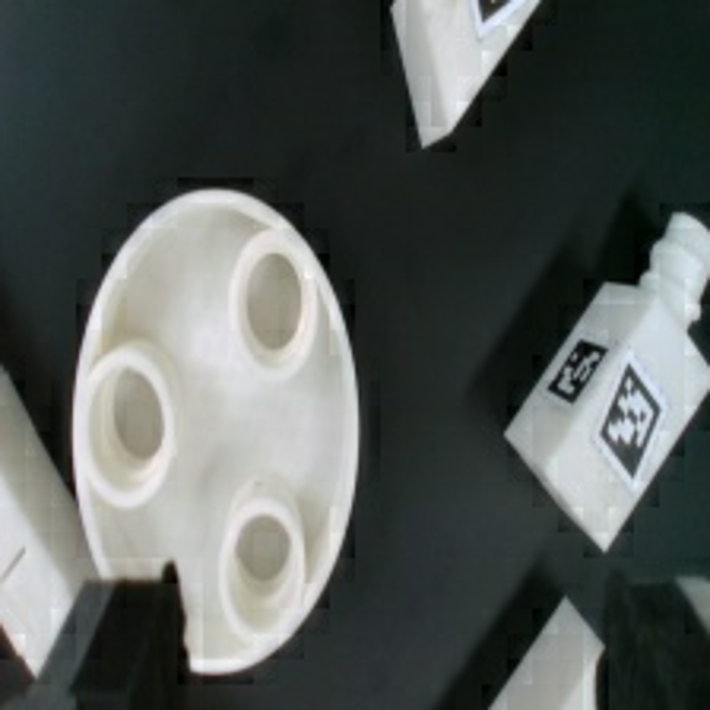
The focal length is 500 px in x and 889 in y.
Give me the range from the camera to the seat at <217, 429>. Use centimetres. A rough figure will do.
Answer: 20
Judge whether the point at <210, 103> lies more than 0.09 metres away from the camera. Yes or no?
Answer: Yes.
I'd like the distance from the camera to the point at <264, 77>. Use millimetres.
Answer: 204
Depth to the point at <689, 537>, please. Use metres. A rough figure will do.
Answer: 0.25
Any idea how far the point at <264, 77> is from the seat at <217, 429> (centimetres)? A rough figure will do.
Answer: 8
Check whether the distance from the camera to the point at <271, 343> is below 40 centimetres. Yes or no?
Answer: Yes.
